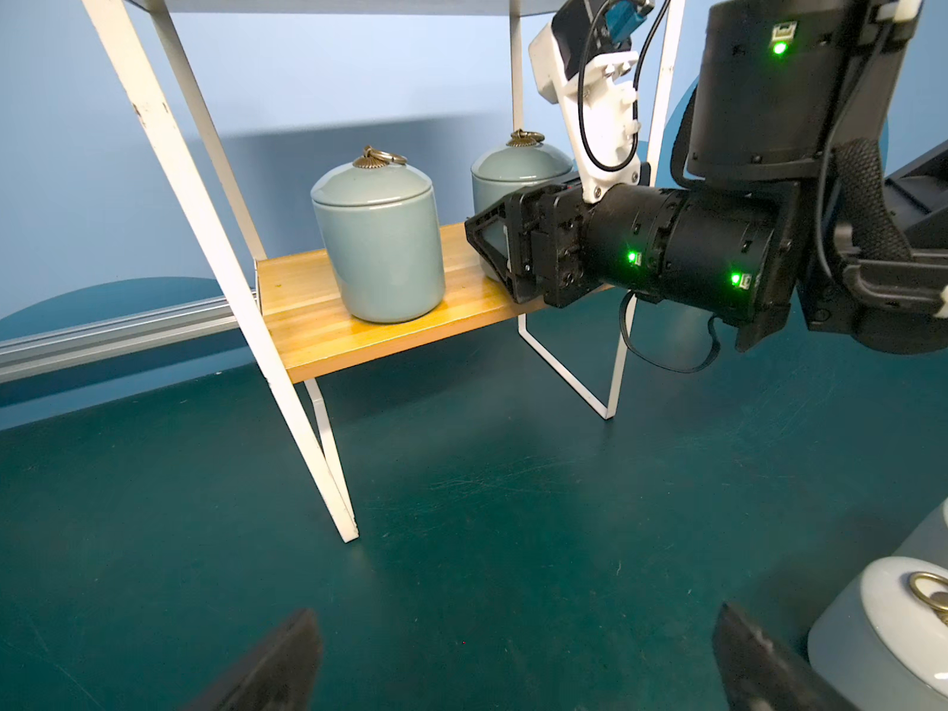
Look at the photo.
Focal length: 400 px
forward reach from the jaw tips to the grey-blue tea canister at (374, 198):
18.4 cm
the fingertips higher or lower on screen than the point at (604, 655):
higher
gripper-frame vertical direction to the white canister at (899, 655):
down
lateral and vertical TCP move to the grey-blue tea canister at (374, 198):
8.0 cm to the left, then 7.5 cm up
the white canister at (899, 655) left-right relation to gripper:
right
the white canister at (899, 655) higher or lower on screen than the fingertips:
lower
